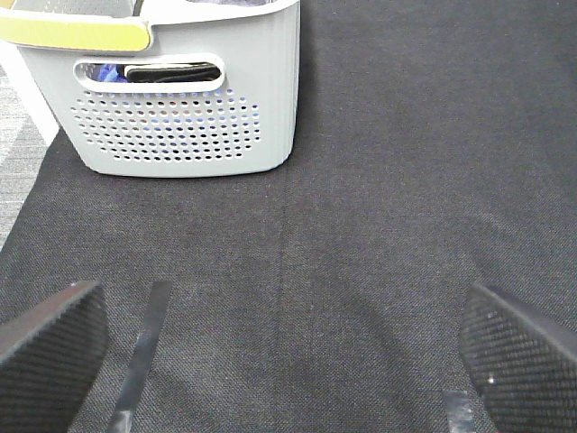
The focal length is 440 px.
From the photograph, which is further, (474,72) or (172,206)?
(474,72)

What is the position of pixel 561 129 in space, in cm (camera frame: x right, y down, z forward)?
(29.9, -7.3, 48.9)

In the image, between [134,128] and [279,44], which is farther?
[134,128]

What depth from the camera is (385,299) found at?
374 mm

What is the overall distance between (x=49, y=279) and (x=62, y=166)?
145 mm

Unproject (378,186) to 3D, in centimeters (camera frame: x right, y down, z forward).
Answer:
(9.3, -1.1, 45.2)

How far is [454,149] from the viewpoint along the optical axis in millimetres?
479

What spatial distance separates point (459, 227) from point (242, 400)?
24.3 centimetres

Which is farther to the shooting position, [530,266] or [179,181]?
[179,181]

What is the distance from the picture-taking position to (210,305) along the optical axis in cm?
37.9

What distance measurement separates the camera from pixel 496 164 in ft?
1.517

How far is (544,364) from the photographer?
9.0 centimetres

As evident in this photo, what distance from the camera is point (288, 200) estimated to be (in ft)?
1.466

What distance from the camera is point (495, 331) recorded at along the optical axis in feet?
0.351

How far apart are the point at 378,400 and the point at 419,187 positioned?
0.212 m

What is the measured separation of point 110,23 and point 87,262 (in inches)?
8.37

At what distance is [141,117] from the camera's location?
39.8cm

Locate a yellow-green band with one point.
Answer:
[77,34]
